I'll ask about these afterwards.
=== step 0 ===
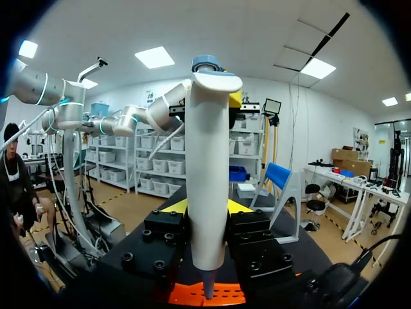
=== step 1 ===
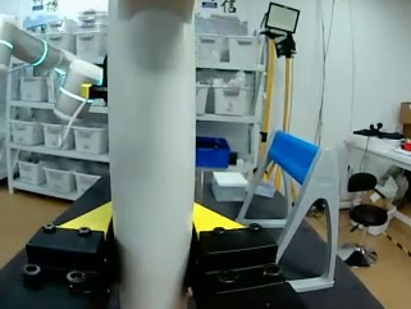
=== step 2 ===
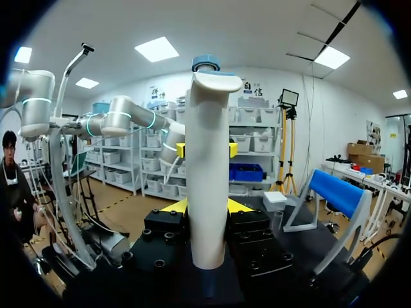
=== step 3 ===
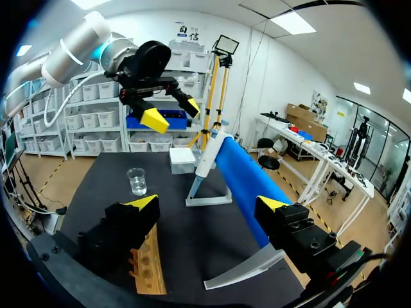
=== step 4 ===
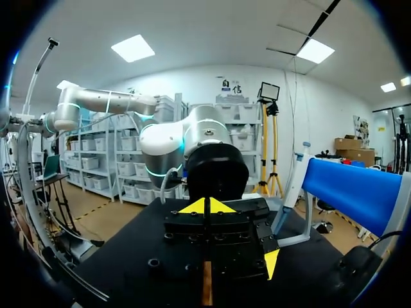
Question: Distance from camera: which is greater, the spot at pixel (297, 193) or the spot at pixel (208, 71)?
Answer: The spot at pixel (208, 71)

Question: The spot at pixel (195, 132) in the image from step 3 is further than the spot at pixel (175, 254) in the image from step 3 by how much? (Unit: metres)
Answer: Roughly 2.04 m

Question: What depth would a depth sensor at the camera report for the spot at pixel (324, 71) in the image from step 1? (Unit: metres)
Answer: Roughly 2.66 m

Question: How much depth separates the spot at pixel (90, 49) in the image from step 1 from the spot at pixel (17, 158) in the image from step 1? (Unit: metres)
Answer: Roughly 0.33 m

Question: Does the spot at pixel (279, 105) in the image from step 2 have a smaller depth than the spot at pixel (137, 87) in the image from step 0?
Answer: Yep

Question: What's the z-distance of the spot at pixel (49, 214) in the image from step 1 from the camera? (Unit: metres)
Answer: Roughly 2.03 m

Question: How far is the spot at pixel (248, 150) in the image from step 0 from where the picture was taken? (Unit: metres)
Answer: Roughly 2.07 m

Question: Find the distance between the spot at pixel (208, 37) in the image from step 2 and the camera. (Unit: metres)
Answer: Roughly 1.47 m

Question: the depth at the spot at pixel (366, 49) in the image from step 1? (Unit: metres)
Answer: Roughly 2.66 m

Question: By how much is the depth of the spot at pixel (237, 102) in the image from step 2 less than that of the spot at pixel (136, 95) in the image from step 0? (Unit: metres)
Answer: 0.56 m

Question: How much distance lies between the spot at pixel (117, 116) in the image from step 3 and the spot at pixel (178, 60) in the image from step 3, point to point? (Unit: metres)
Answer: Roughly 1.19 m

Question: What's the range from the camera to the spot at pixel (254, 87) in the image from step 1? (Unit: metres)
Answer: Roughly 2.53 m

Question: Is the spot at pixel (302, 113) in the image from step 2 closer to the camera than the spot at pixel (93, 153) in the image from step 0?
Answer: Yep

